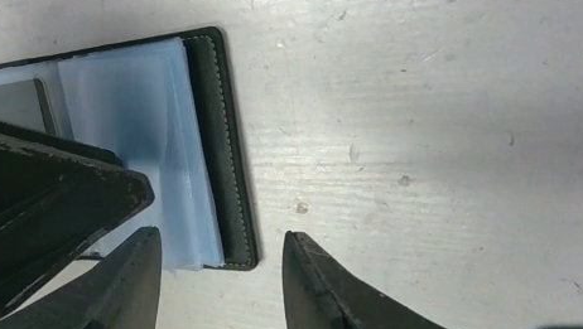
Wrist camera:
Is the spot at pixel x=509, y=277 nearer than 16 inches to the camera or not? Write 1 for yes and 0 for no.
1
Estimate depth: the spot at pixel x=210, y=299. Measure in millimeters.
From the viewpoint of this photo, the spot at pixel x=210, y=299 is 257 millimeters away.
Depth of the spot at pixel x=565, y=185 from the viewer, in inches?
The spot at pixel x=565, y=185 sits 7.7 inches from the camera.
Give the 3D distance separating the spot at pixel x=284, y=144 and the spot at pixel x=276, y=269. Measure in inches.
Between the spot at pixel x=284, y=144 and the spot at pixel x=276, y=269, the distance is 2.2 inches.
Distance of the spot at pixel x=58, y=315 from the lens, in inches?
The spot at pixel x=58, y=315 appears at a camera distance of 3.2 inches.
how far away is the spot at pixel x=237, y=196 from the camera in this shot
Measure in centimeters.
The spot at pixel x=237, y=196 has a depth from the camera of 23.0 centimeters.
